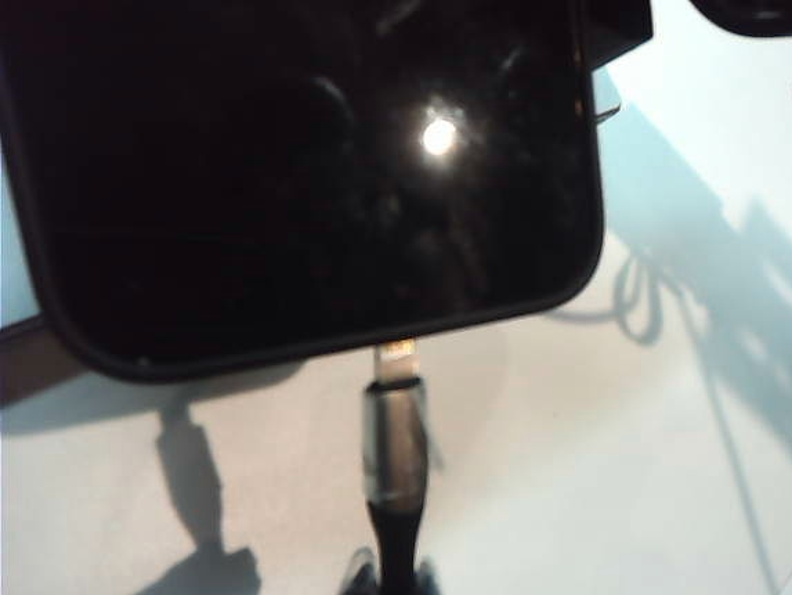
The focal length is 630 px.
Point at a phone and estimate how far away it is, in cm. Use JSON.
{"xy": [297, 166], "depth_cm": 8.0}
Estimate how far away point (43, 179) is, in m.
0.067
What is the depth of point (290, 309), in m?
0.080
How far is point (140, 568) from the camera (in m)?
0.139
